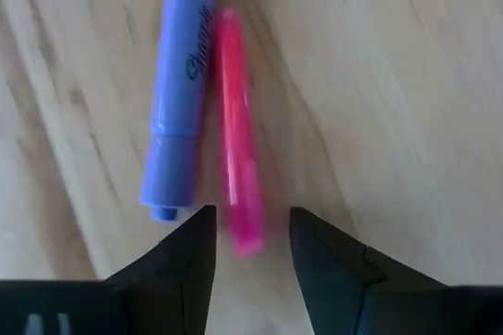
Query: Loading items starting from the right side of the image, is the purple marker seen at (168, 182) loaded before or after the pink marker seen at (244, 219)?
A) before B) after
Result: B)
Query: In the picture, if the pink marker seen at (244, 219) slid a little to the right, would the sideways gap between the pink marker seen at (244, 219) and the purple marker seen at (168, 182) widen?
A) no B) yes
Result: B)
